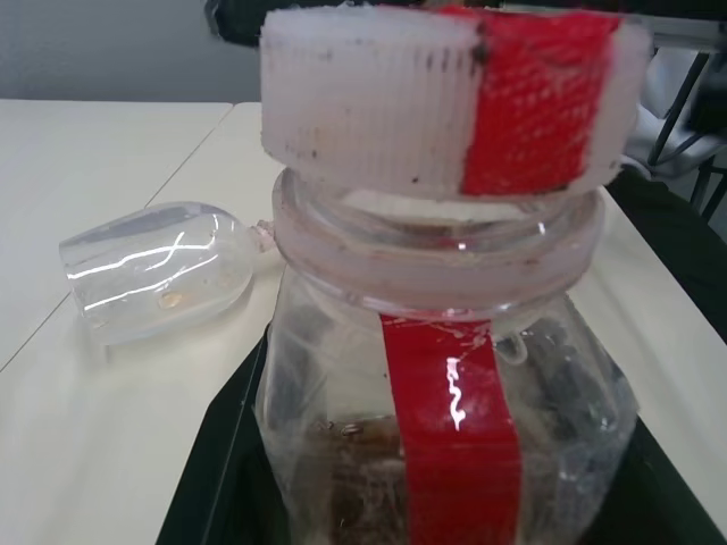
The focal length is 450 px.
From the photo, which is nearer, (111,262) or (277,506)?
(277,506)

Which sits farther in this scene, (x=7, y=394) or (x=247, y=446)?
(x=7, y=394)

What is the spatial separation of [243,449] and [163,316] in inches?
7.57

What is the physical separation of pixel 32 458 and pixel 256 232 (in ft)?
0.490

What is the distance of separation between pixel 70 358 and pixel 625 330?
312 mm

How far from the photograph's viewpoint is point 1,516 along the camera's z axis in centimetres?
17.8

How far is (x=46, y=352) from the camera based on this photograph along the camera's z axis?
9.65 inches

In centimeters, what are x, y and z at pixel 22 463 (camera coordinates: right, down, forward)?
(-15.2, 8.5, 19.5)

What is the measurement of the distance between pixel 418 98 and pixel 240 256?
0.145 meters

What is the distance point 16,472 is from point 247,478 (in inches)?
7.81

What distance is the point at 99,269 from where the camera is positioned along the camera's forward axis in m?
0.214

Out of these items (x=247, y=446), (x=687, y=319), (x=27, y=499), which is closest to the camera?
(x=247, y=446)

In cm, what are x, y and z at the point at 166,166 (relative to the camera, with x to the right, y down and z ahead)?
(-19.2, -10.4, 43.1)

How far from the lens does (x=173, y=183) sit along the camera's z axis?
40.3 centimetres

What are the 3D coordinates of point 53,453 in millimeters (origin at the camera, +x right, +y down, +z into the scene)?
(-140, 82, 199)

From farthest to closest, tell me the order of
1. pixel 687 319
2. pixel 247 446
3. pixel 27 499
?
pixel 687 319 → pixel 27 499 → pixel 247 446

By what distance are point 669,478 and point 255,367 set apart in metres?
0.065

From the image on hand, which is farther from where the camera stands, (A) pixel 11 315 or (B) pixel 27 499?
(A) pixel 11 315

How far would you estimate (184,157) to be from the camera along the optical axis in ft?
1.468

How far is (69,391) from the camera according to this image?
22.6cm

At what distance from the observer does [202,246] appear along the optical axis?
23.2 cm

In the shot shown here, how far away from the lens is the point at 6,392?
0.738ft

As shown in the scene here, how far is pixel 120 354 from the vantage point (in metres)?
0.244
